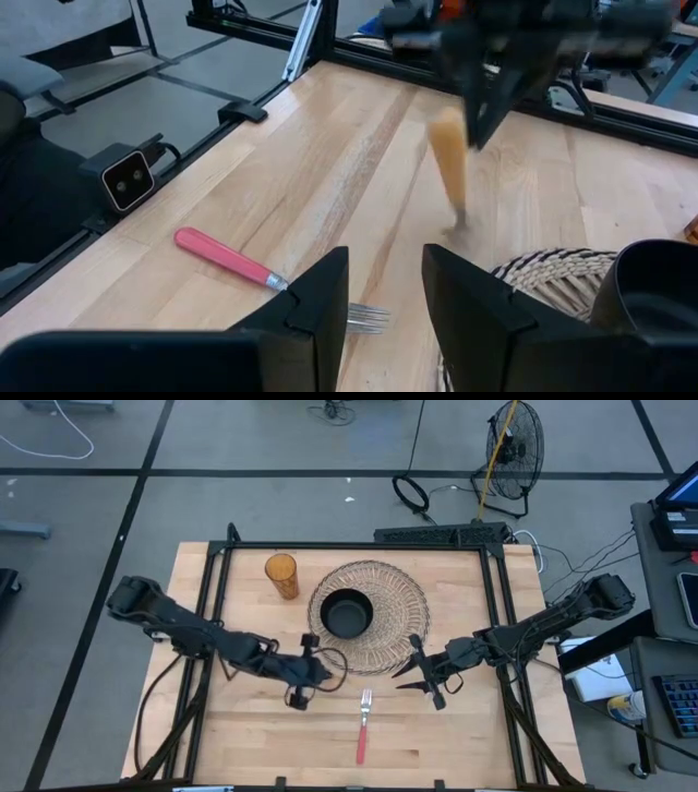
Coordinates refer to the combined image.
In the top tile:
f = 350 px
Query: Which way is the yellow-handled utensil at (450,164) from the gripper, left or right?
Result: Confirmed: right.
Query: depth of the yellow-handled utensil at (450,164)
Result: It's about 26.6 centimetres away.
